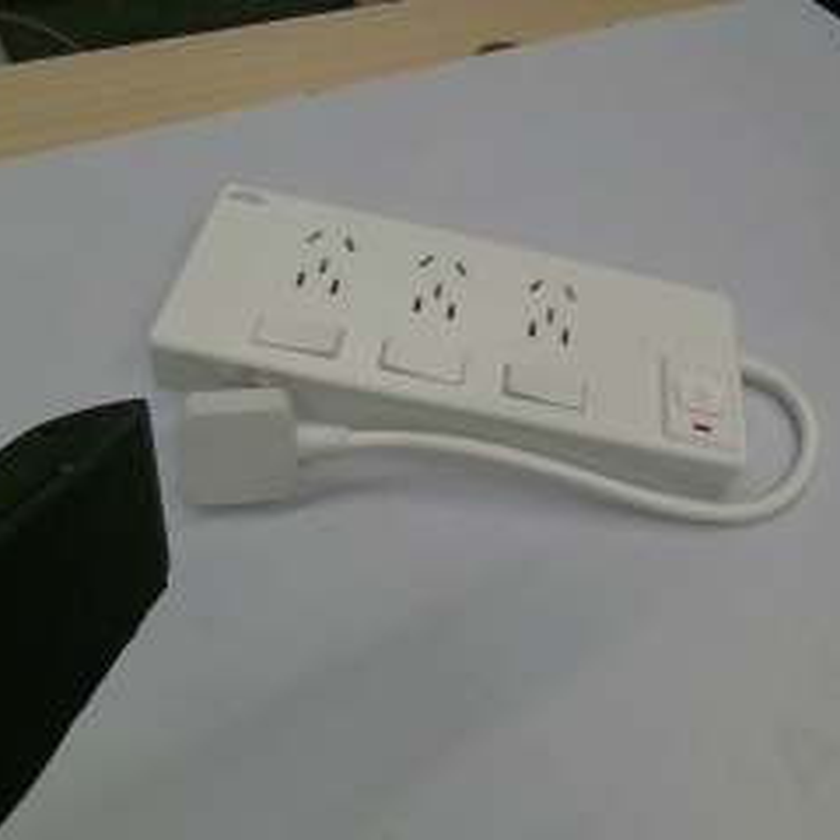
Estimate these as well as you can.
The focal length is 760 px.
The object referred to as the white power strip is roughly 8.2in long.
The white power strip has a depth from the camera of 10.9in.
